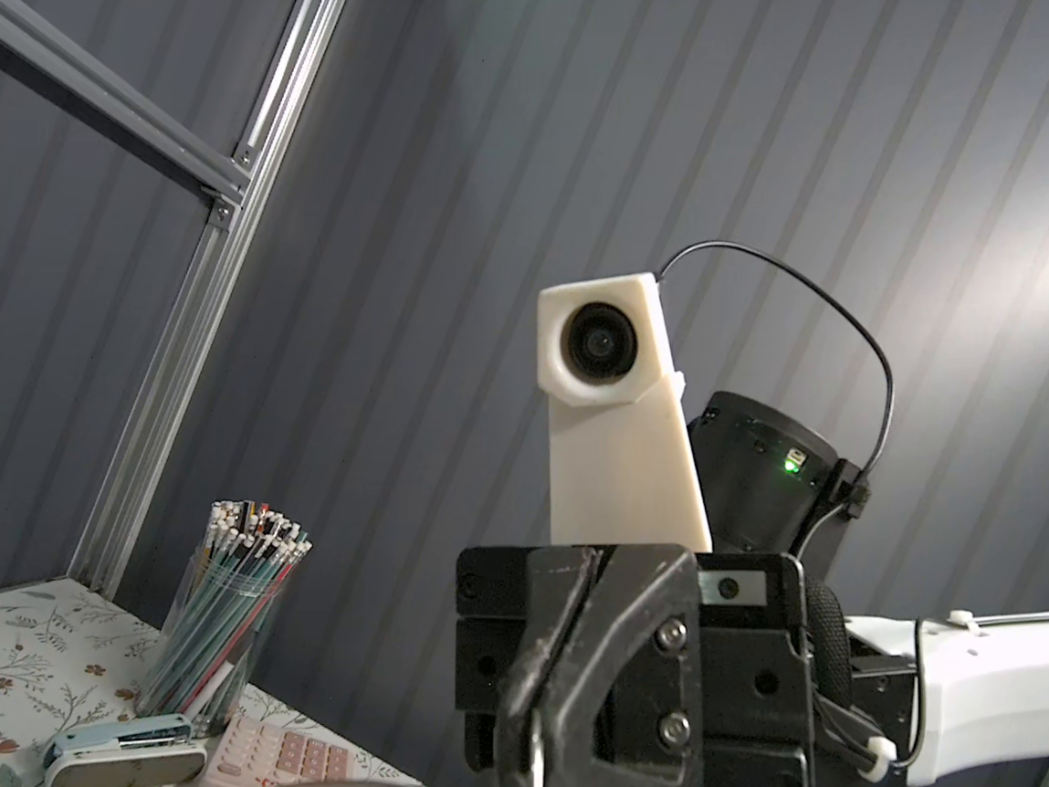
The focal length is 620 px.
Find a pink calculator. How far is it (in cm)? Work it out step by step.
Pixel: (262, 757)
Edges: (212, 755), (350, 755)
Size in the image = 350 - 212 = 138 px
True size ≈ 12.6 cm
Depth = focal length × true size / size in the image = 620 × 12.6 / 138 = 56.6 cm
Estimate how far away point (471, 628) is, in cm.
18.9
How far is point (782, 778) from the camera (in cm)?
15.5
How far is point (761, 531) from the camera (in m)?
0.239
